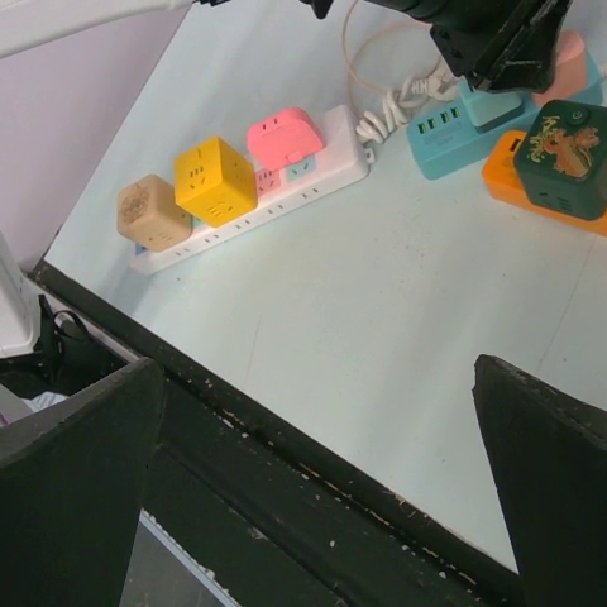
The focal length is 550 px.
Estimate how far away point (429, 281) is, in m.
0.471
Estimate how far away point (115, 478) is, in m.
0.113
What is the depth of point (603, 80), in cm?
45.2
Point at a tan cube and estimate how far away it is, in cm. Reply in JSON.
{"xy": [152, 220], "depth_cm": 55.3}
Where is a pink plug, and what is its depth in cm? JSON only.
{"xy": [282, 138], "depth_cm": 51.7}
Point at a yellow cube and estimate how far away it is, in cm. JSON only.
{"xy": [213, 170], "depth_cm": 52.2}
